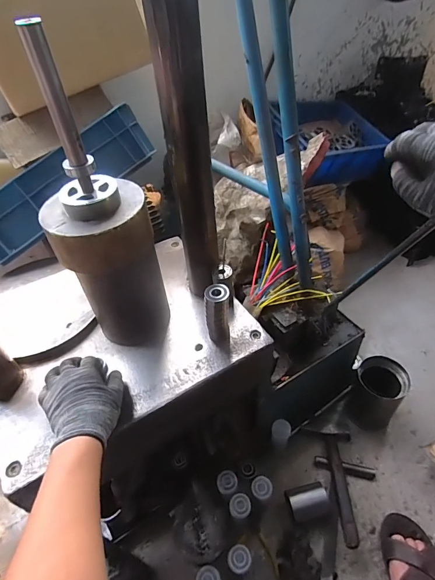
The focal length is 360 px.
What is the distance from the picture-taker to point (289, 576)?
0.736 metres

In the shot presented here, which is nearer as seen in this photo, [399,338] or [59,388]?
[59,388]

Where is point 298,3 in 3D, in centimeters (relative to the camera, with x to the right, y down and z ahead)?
(24.8, -87.5, 109.8)

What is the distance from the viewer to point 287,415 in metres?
0.946

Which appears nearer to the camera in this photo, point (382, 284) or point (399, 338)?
point (399, 338)

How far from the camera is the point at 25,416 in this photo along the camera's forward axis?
0.569 meters

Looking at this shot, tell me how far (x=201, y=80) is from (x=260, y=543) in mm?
886

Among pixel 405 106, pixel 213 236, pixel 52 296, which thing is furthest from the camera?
pixel 405 106

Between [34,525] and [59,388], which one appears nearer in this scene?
[34,525]

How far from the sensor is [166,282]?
739 mm

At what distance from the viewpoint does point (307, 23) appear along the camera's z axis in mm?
1148

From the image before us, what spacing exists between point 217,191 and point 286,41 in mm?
452

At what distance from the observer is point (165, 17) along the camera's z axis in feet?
1.326

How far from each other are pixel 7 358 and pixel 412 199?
62.0cm

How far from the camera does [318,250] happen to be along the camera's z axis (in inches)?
46.45

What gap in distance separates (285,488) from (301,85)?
129.8 cm

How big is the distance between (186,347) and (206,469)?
37.7cm

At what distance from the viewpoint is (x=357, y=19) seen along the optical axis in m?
1.254

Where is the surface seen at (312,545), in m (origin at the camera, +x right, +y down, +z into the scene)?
(0.204, 0.550, 0.775)

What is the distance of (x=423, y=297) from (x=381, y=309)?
0.144m

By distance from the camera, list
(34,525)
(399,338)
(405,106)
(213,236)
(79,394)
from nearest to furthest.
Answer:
(34,525)
(79,394)
(213,236)
(399,338)
(405,106)

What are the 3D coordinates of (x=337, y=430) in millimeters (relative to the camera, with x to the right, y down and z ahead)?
(305, 355, 910)

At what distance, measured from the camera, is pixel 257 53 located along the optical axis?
21.98 inches
